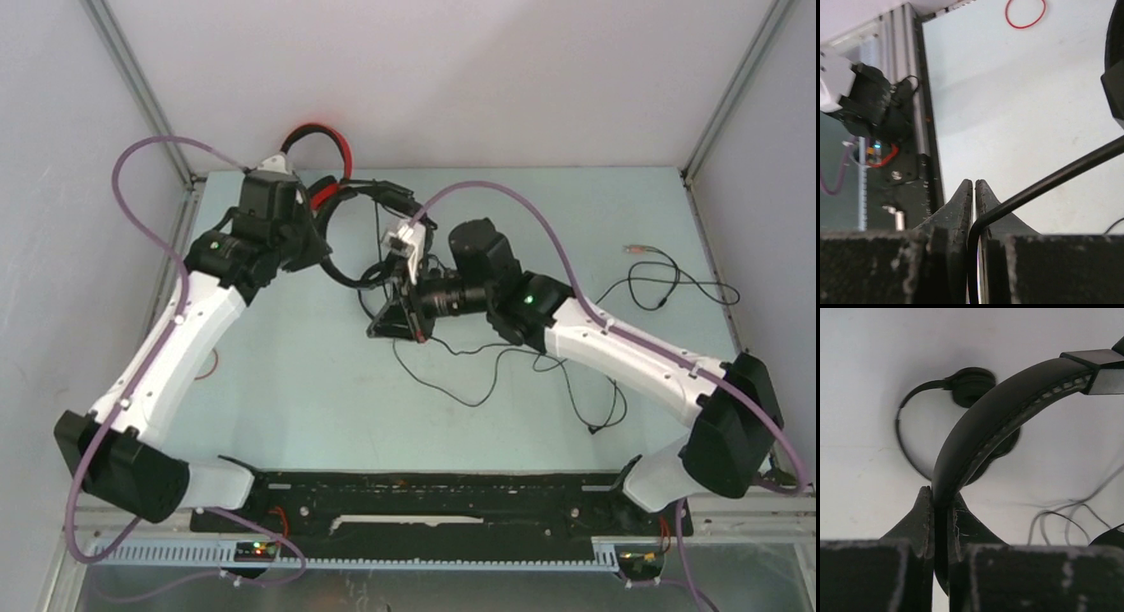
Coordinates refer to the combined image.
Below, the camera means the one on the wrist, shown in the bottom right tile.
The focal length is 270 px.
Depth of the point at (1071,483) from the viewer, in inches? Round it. around 22 inches
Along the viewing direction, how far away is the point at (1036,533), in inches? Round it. around 20 inches
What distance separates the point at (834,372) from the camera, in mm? around 346 millimetres
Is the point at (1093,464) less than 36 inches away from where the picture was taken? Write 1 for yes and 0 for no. 1
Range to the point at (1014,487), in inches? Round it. around 19 inches
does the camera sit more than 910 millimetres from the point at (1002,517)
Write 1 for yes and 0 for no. 0
